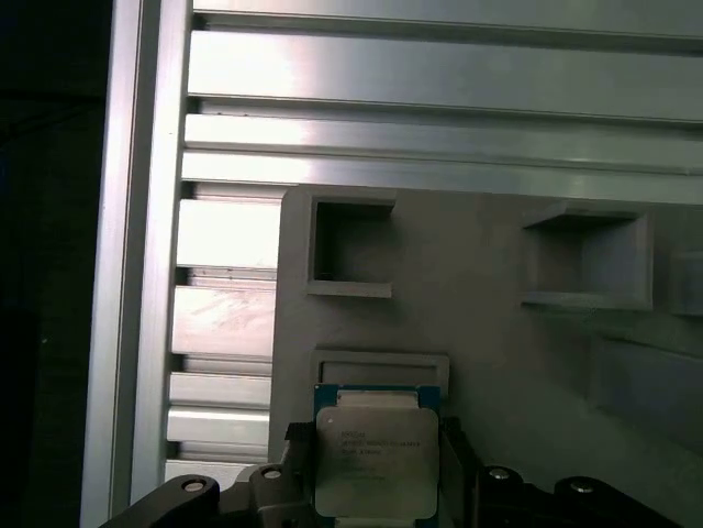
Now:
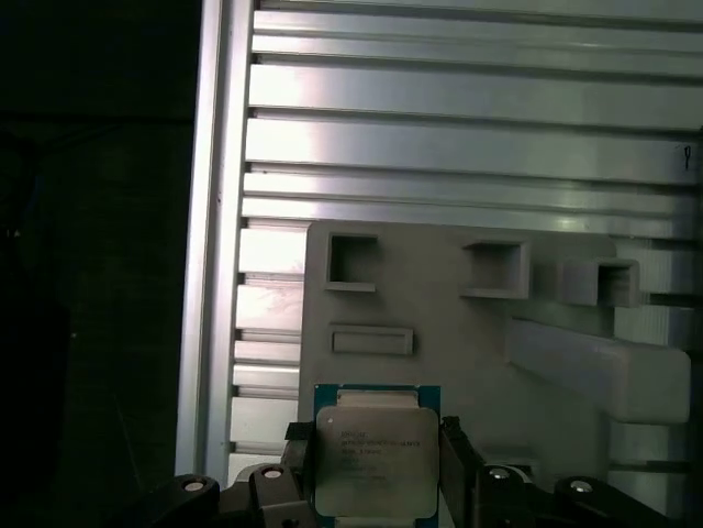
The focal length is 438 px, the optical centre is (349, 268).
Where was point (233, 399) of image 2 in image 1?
[167, 463]
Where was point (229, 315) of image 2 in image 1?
[161, 331]
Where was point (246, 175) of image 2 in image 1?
[189, 117]
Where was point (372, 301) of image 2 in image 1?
[383, 312]
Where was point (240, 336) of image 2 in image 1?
[178, 364]
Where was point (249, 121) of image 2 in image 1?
[195, 34]
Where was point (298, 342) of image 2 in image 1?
[267, 375]
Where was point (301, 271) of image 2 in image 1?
[273, 264]
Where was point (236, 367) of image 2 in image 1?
[172, 413]
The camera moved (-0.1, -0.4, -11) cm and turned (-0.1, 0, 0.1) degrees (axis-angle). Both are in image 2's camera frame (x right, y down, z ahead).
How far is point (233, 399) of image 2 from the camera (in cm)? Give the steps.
Same point in image 1: (167, 463)
Lens distortion: small
Corrected for the turn = (167, 463) rotated by (0.1, 0, -0.1) degrees = (167, 462)
Shift in x = 167 − 233 = -66 px
Pixels from centre = 167 − 349 = -182 px
Depth = (focal length × move right − pixels from centre × move ahead) ÷ shift = (438 × (-0.1) − (-182) × (-11)) ÷ (-66) = (-43.8 − 2002) ÷ (-66) = -2045.8 ÷ (-66) = 31.0 cm
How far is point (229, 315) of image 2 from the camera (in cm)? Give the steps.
Same point in image 1: (161, 331)
Lens distortion: small
Corrected for the turn = (161, 331) rotated by (0.1, 0, -0.1) degrees = (161, 331)
Shift in x = 161 − 229 = -68 px
Pixels from centre = 161 − 349 = -188 px
Depth = (focal length × move right − pixels from centre × move ahead) ÷ shift = (438 × (-0.1) − (-188) × (-11)) ÷ (-68) = (-43.8 − 2068) ÷ (-68) = -2111.8 ÷ (-68) = 31.1 cm
